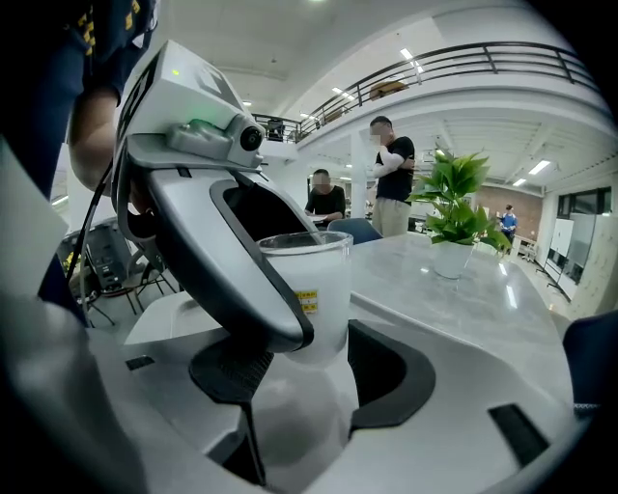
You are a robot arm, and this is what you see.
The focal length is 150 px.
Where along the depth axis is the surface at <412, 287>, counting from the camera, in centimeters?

Somewhere near 28.2 cm.

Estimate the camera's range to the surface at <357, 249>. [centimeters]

Estimated at 55.1 cm.

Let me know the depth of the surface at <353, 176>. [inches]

I'd say 111.0 in.

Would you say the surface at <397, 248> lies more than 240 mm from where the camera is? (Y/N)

Y

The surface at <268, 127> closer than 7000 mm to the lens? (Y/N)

Y

